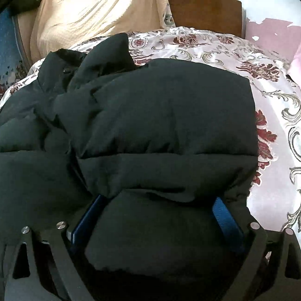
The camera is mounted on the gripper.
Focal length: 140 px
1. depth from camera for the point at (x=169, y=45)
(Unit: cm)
41.1 centimeters.
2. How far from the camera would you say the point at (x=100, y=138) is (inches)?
4.4 inches.
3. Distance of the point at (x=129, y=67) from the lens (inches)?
8.2 inches.
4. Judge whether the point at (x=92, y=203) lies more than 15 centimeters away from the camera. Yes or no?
No.
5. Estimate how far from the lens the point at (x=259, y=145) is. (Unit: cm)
13.7 centimeters.
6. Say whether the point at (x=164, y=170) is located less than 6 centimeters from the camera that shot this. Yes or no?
No.
